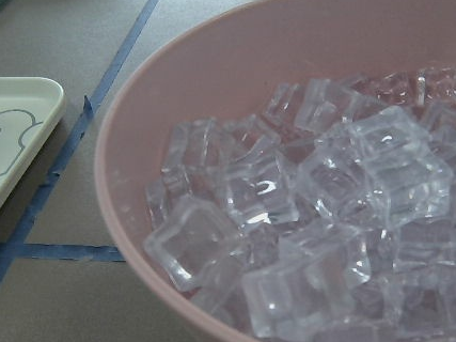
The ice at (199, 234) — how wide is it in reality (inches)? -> Just about 1.1 inches.
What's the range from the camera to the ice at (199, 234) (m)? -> Approximately 0.165 meters.
